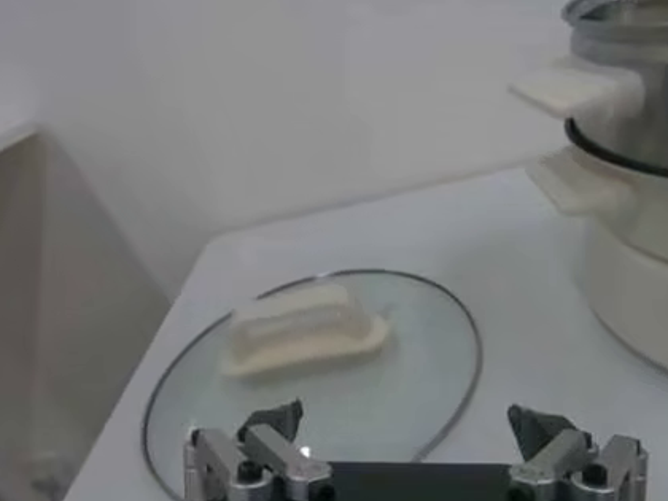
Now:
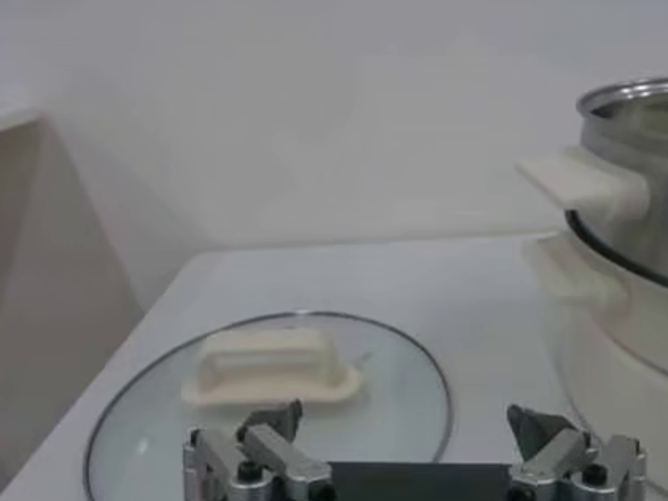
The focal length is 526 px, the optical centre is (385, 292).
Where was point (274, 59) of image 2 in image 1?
[252, 27]
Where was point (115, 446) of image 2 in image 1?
[167, 424]
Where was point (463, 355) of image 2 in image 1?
[485, 289]
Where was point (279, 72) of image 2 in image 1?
[259, 40]
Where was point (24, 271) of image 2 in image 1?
[52, 280]
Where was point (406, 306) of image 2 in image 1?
[422, 252]
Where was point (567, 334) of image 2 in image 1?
[584, 250]
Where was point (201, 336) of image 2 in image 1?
[230, 312]
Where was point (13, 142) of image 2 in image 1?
[16, 156]
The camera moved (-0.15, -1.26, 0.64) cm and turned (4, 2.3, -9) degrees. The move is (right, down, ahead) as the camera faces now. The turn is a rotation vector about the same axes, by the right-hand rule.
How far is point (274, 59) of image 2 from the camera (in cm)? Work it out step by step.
In image 1: (252, 27)
Lens distortion: small
Without the rotation = (252, 27) rotated by (-4, -2.3, 9) degrees = (274, 51)
Shift in y = 51 − 59 = -8 px, too small to triangulate
Depth by eye ≈ 60.6 cm
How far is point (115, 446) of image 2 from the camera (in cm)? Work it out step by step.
In image 1: (167, 424)
Lens distortion: small
Without the rotation = (167, 424) rotated by (-4, -2.3, 9) degrees = (116, 427)
Shift in y = 427 − 446 = -19 px
Pixels from centre = 427 − 292 = 135 px
Depth = (focal length × move down − pixels from centre × move ahead) / shift = (526 × (-1.26) − 135 × 0.64) / (-19) = (-662.76 − 86.4) / (-19) = -749.16 / (-19) = 39.4 cm
